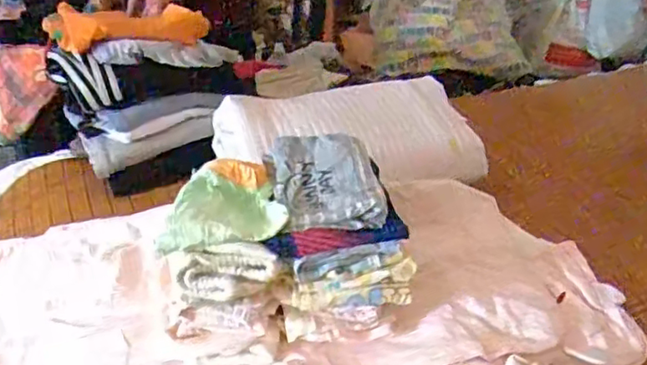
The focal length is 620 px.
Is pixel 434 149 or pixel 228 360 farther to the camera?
pixel 434 149

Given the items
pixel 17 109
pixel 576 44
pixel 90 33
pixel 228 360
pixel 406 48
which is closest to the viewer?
pixel 228 360

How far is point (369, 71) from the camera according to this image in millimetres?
1747

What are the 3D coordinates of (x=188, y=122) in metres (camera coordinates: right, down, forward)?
(-0.231, -0.102, 1.058)

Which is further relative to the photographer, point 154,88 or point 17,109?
point 17,109

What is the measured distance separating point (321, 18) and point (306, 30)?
0.297 ft

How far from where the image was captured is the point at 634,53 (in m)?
2.05

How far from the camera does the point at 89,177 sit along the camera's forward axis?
1.11m

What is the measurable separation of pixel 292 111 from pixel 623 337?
1.902ft

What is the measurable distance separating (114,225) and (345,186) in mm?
399

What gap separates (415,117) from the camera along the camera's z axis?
3.479ft

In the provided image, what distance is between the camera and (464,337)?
749mm

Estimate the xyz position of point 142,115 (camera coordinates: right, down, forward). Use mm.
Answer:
(-290, -108, 989)

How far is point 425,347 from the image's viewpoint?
2.451ft

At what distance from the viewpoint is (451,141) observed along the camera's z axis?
1052 mm

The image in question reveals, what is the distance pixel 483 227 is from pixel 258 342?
1.311ft

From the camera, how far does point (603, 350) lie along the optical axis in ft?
2.55

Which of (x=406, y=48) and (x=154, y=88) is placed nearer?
(x=154, y=88)

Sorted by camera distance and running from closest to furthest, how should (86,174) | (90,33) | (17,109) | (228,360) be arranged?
(228,360) < (90,33) < (86,174) < (17,109)

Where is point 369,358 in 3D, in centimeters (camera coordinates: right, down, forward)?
(5.5, 21.2, 74.4)

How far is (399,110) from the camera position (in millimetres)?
1059

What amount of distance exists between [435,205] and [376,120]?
0.18 meters

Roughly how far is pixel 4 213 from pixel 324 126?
594mm
